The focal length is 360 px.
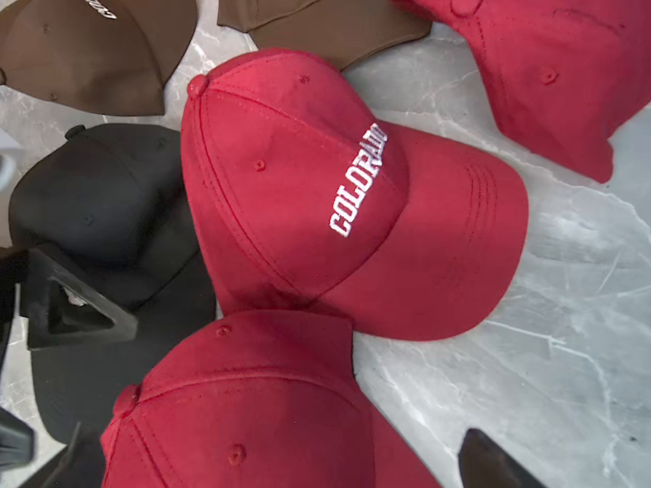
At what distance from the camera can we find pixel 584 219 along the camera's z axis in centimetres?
27.5

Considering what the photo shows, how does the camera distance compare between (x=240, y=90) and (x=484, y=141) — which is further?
(x=484, y=141)

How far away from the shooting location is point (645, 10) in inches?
11.80

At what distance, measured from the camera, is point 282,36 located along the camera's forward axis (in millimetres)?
352

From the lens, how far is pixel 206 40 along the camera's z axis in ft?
1.292

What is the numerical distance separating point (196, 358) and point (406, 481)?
0.139 meters

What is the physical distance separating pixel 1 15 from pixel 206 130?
292 millimetres

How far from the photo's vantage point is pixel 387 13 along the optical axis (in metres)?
0.323

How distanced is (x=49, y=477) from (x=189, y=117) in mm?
202

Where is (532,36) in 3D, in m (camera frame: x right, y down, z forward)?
(0.115, -0.109, 0.220)

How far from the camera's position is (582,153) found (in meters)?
0.259

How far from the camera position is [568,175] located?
288mm

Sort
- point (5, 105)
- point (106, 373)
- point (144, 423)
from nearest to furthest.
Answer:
point (144, 423)
point (106, 373)
point (5, 105)

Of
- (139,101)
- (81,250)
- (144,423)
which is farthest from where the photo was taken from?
(139,101)

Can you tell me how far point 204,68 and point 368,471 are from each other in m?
0.379

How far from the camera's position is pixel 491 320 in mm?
259

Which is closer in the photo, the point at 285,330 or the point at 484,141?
the point at 285,330

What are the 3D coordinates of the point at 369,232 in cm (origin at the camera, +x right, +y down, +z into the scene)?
(2.7, -0.7, 24.1)

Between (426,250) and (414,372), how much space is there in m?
0.077

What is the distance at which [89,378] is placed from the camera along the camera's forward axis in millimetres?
263

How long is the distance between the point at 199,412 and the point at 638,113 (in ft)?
1.171

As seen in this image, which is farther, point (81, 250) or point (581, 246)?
point (581, 246)

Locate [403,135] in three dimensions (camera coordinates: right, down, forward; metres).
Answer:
(0.058, -0.079, 0.292)
